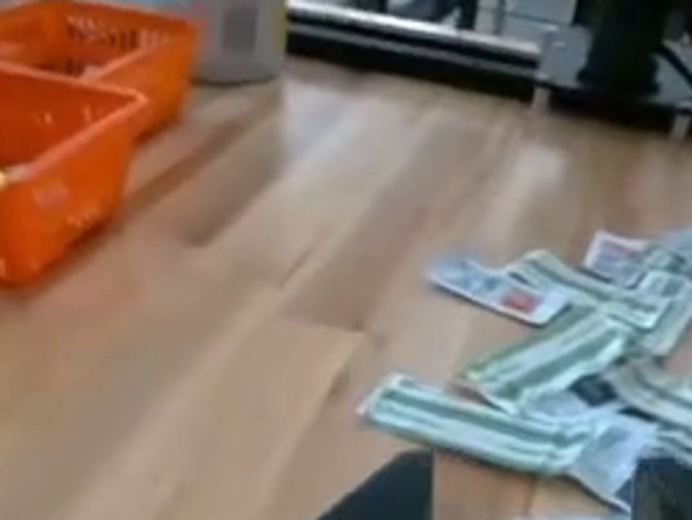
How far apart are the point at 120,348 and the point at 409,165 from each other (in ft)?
0.846

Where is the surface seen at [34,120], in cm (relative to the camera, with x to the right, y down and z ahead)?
(-15.4, -6.8, 48.4)

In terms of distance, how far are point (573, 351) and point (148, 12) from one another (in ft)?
1.200

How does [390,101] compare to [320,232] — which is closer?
[320,232]

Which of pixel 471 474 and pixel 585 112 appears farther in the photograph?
pixel 585 112

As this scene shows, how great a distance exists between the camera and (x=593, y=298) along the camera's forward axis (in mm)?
433

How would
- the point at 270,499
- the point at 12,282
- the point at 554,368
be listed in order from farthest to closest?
the point at 12,282 → the point at 554,368 → the point at 270,499

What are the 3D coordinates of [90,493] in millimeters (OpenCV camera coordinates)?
(-83, 77, 299)

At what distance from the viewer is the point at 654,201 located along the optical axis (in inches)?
21.93

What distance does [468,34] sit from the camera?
78.8 centimetres

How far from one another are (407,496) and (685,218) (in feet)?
1.620

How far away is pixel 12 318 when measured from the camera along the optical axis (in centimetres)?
38.9

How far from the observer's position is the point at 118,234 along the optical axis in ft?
1.521

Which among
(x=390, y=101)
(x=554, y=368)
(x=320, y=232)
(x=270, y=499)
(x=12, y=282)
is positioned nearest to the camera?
(x=270, y=499)

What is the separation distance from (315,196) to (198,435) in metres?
0.222

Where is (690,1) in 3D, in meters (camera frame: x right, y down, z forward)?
(0.254, -0.190, 0.656)

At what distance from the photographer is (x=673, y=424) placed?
0.342 m

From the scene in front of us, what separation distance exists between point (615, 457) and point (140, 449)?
173 mm

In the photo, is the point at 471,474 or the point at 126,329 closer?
the point at 471,474

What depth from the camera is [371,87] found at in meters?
0.718

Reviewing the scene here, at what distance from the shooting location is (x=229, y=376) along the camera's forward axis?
1.188ft

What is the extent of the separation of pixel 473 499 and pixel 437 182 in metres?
0.284

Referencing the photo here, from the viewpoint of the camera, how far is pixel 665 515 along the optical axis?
0.086m
